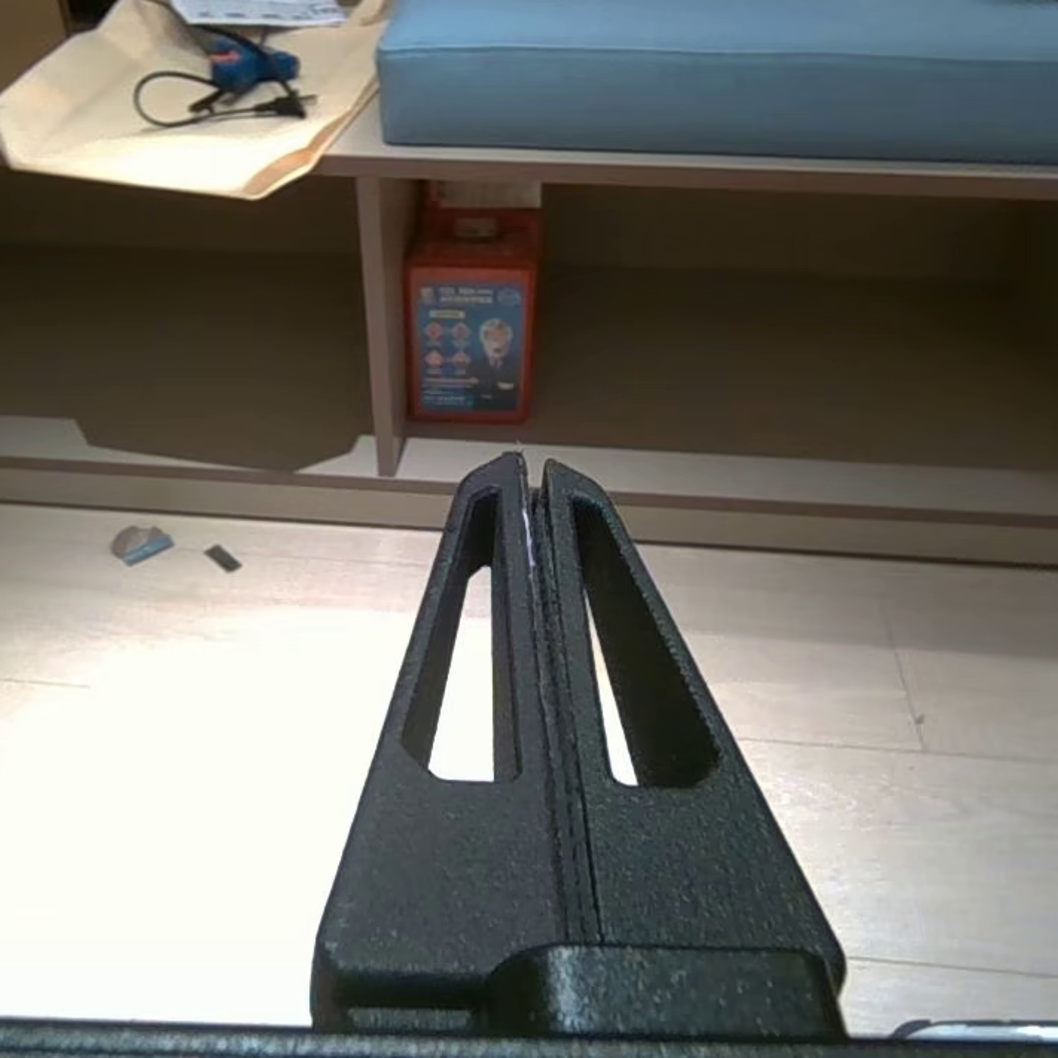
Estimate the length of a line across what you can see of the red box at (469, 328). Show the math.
True size ≈ 22.9 cm
Edges: (466, 419), (475, 210)
Size in pixels = √((475 − 466)² + (419 − 210)²) = 209 px
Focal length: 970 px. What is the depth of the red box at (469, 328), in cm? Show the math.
Distance = focal length × true size ÷ size in pixels = 970 × 22.9 ÷ 209 = 106.3 cm
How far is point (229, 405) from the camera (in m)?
1.145
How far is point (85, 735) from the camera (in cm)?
89.8
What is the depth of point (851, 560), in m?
1.059
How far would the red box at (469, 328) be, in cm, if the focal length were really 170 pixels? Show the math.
Distance = focal length × true size ÷ size in pixels = 170 × 22.9 ÷ 209 = 18.6 cm
